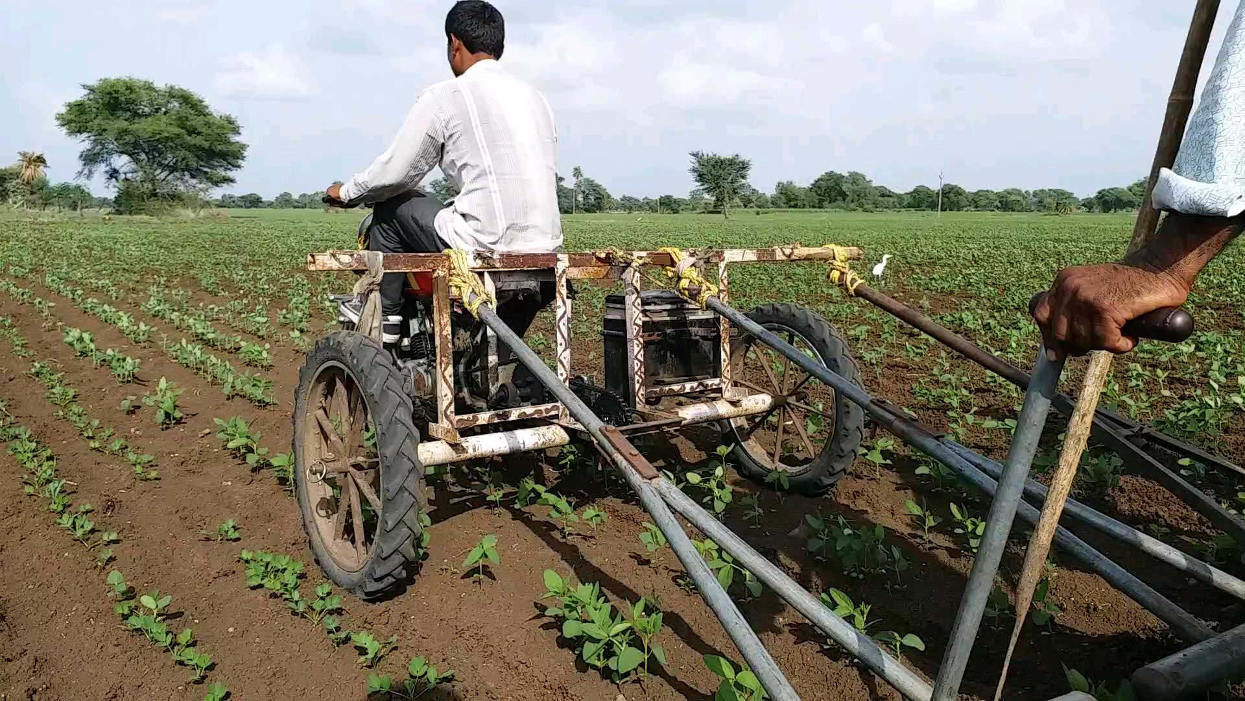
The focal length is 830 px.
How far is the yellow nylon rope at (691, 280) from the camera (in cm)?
371.5
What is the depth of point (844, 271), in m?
3.646
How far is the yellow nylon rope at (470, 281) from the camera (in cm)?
335.0
